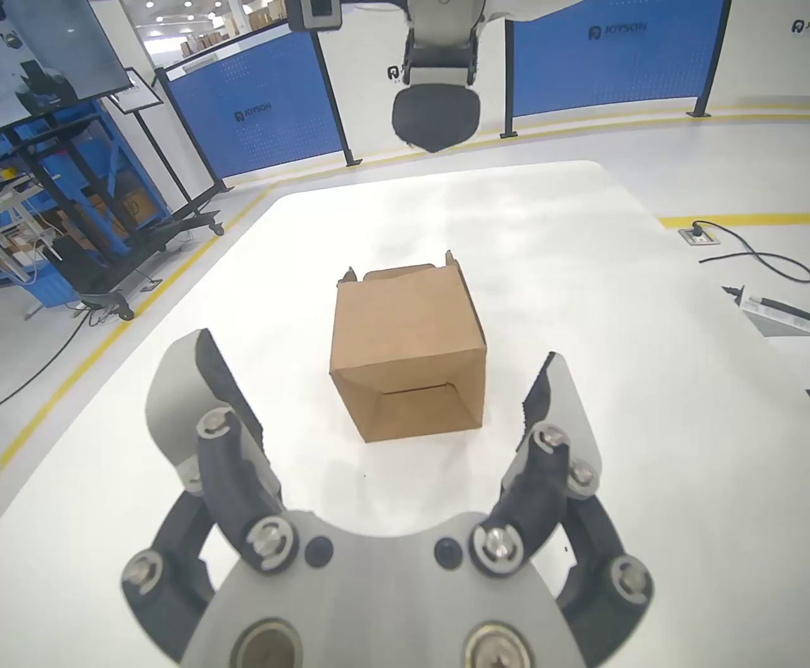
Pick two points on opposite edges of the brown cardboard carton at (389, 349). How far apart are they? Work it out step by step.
True size ≈ 8.2 cm
Opposite edges: (330, 358), (483, 336)
Apparent size = √((483 - 330)² + (358 - 336)²) = 155 px
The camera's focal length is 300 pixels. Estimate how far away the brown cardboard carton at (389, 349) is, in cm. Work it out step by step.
Distance from the camera = focal length × true size / apparent size = 300 × 8.2 / 155 = 15.9 cm
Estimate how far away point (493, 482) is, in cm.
17.7
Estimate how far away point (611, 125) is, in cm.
233.0
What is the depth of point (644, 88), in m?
2.161
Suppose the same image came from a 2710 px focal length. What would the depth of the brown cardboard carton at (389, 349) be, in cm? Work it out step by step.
Distance from the camera = focal length × true size / apparent size = 2710 × 8.2 / 155 = 143.4 cm
